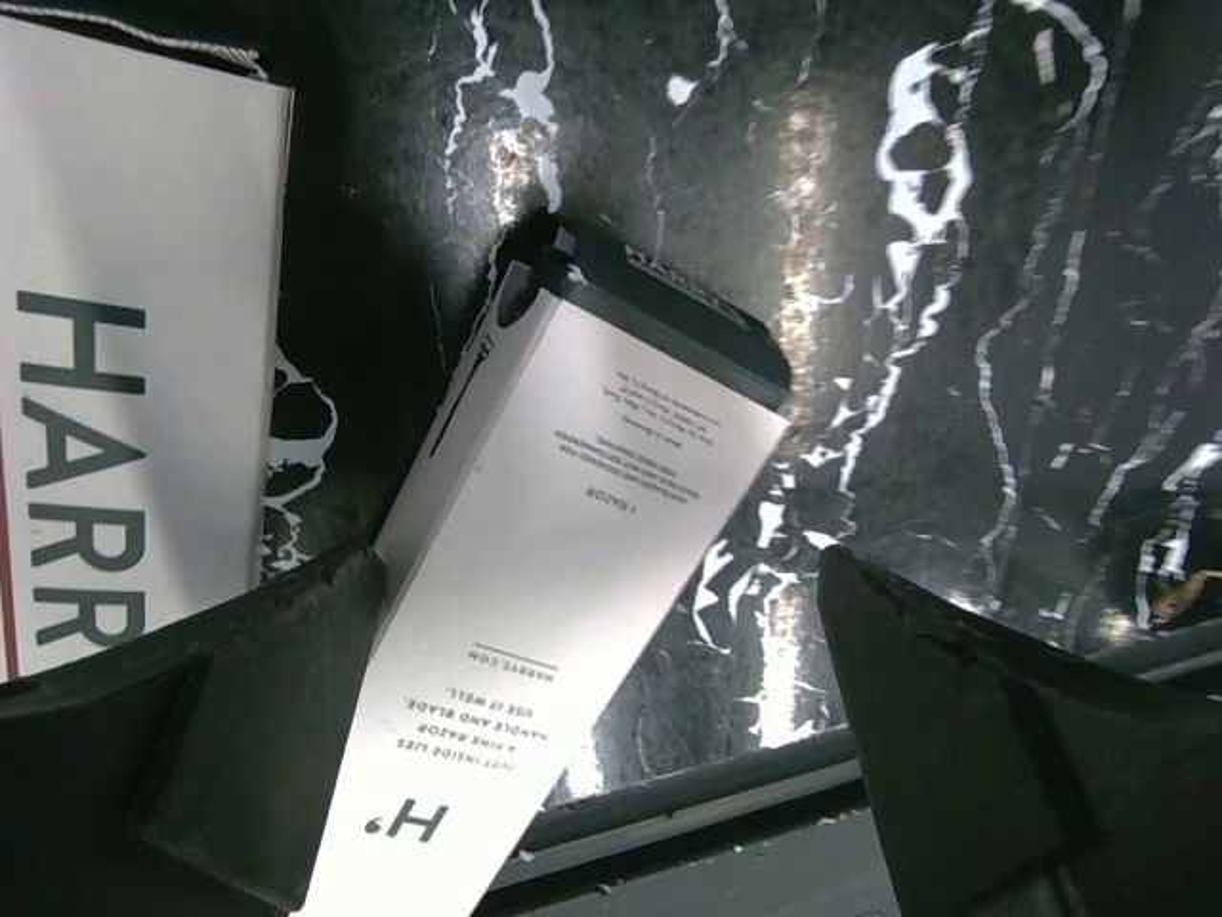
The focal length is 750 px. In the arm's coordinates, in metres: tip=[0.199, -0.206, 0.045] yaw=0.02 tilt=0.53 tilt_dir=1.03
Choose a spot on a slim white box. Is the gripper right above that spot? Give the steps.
Slim white box: pixel (604, 430)
Where the gripper would land: (602, 559)
Offset right in the picture ≈ 0.001 m
Offset up in the picture ≈ 0.027 m
Picture right, in the arm's axes = (cos(yaw), sin(yaw)) = (cos(0.02), sin(0.02)) = (1.000, 0.020)
Picture up, in the arm's axes = (-sin(yaw), cos(yaw)) = (-0.020, 1.000)
Move = offset right × picture right + offset up × picture up = 0.001 × (1.000, 0.020) + 0.027 × (-0.020, 1.000) = (0.000, 0.027) m
Target = tip + move = (0.199, -0.206) + (0.000, 0.027) = (0.199, -0.179) m
Length of the move = √(0.000² + 0.027²) = 0.027 m
Lined up (within 0.02 m)? 0.027 ≥ 0.02, so no
